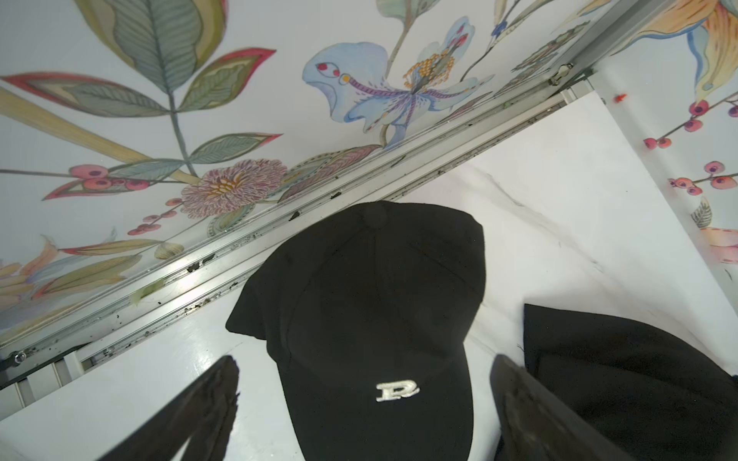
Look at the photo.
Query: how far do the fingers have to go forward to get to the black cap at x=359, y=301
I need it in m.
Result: 0.056 m
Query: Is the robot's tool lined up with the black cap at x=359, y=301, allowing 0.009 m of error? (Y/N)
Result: N
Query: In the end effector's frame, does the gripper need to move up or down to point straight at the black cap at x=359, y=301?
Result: down
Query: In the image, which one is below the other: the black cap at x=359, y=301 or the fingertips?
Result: the fingertips
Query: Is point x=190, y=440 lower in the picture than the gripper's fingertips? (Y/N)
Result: Y
